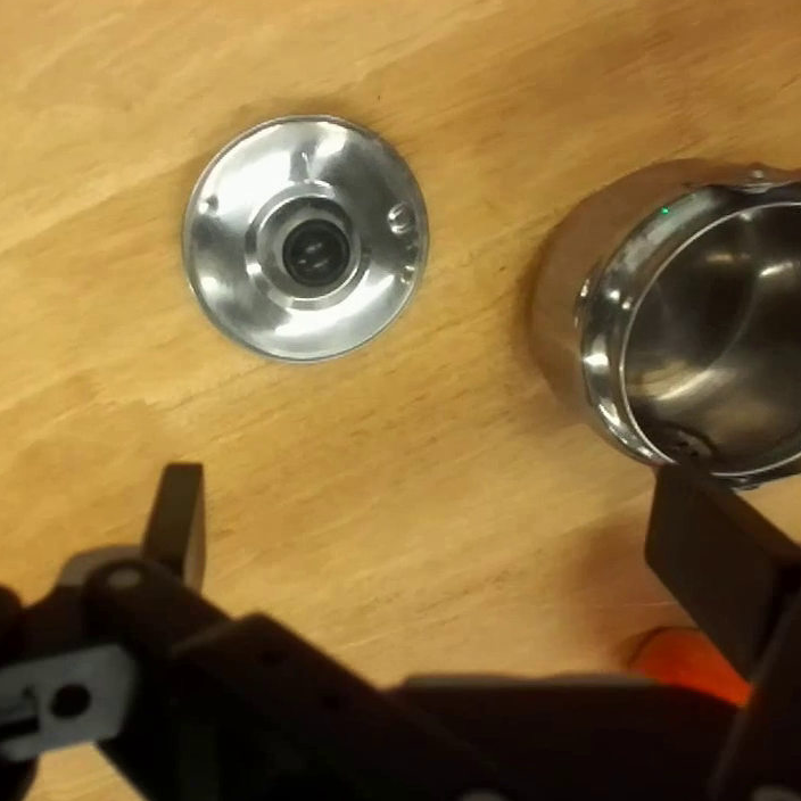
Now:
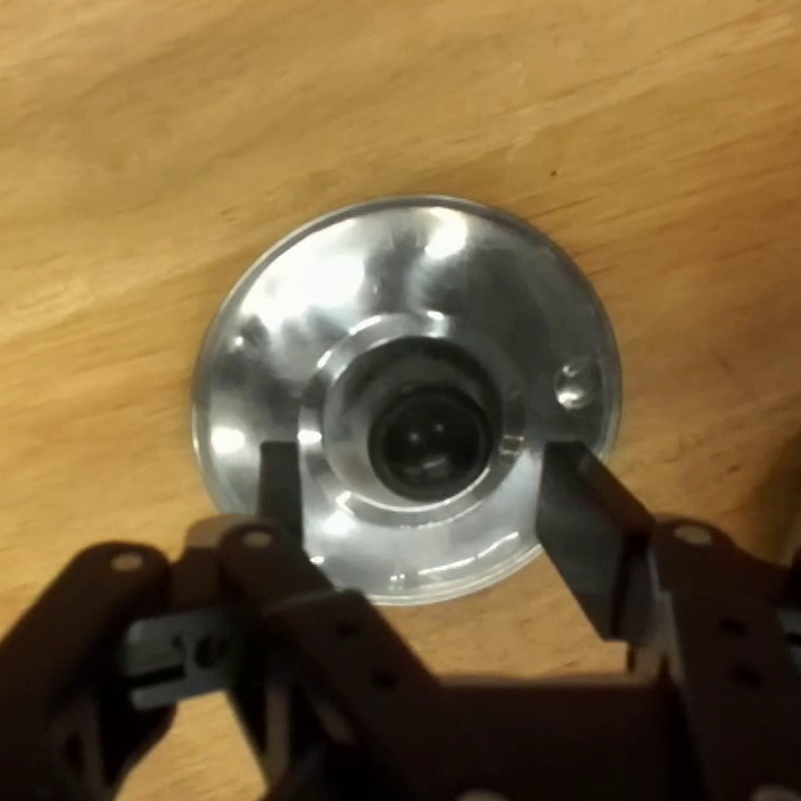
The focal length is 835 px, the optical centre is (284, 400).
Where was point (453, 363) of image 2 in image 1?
[328, 210]
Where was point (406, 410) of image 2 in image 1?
[301, 234]
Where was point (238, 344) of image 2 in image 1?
[206, 208]
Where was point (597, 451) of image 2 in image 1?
[419, 260]
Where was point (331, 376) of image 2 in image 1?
[260, 223]
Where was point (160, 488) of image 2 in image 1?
[166, 302]
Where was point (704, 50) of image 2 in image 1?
[456, 21]
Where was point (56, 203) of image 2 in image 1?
[94, 132]
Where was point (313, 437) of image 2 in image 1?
[252, 259]
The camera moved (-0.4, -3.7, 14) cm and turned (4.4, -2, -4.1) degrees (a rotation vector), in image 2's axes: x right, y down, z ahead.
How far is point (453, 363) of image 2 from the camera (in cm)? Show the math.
Same point in image 1: (328, 210)
Lens distortion: small
Corrected for the turn = (328, 210) rotated by (-4.4, 2, 4.1) degrees = (368, 281)
Disparity in x = 368 - 453 = -85 px
Pixels from centre = 368 - 284 = 84 px
Depth = (focal length × move right - pixels from centre × move ahead) / disparity = (835 × (-0.4) - 84 × 14) / (-85) = (-334 - 1176) / (-85) = -1510 / (-85) = 17.8 cm
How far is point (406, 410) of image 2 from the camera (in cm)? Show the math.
Same point in image 1: (301, 234)
Lens distortion: small
Corrected for the turn = (301, 234) rotated by (-4.4, 2, 4.1) degrees = (339, 302)
Disparity in y = 302 - 410 = -108 px
Pixels from centre = 302 - 400 = -98 px
Depth = (focal length × move down - pixels from centre × move ahead) / disparity = (835 × (-3.7) - (-98) × 14) / (-108) = (-3089.5 - (-1372)) / (-108) = -1717.5 / (-108) = 15.9 cm
